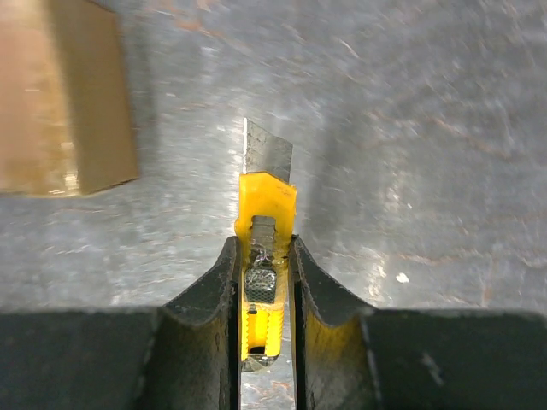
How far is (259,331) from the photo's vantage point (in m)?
0.171

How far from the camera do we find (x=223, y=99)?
218mm

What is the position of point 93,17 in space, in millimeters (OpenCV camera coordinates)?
(-105, -110, 194)

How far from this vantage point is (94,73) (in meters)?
0.195

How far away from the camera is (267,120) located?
216 mm

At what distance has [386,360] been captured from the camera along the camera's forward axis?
0.031 metres

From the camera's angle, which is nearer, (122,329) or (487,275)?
(122,329)

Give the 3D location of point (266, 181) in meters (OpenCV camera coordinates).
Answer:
(-0.002, -0.009, 0.124)

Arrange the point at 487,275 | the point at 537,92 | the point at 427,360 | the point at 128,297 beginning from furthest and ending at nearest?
the point at 128,297 > the point at 487,275 > the point at 537,92 > the point at 427,360

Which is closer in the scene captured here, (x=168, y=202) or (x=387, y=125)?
(x=387, y=125)

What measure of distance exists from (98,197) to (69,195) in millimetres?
72

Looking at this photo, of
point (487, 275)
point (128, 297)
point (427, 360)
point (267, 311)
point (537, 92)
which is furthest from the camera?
point (128, 297)

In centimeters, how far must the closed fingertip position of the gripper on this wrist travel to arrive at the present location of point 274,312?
3.6

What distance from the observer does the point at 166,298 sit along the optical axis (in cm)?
26.6

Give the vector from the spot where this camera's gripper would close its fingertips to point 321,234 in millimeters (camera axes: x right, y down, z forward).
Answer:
(36, 2, 79)

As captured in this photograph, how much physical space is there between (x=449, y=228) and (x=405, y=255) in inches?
1.26

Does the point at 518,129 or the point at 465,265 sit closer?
the point at 518,129

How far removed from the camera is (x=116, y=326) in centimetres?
3.3

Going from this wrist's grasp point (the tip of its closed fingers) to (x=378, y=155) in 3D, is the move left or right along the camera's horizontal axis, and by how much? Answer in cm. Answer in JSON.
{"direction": "right", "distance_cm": 6.9}

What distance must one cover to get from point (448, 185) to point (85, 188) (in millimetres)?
215

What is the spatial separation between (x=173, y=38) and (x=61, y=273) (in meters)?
0.213

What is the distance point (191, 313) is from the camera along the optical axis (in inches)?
2.86

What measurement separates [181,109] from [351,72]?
0.370ft

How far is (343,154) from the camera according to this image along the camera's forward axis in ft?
0.696

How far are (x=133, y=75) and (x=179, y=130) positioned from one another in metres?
0.048

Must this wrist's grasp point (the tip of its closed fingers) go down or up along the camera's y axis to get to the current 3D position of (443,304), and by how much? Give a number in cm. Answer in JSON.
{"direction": "down", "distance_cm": 4.9}

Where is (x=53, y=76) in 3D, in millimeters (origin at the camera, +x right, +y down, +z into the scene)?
(-113, -66, 170)
